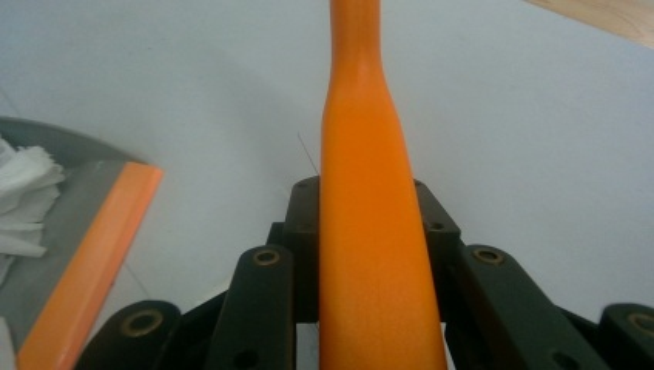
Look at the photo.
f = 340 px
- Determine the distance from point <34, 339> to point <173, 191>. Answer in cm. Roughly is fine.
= 7
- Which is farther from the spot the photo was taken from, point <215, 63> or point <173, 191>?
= point <215, 63>
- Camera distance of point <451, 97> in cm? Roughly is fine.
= 19
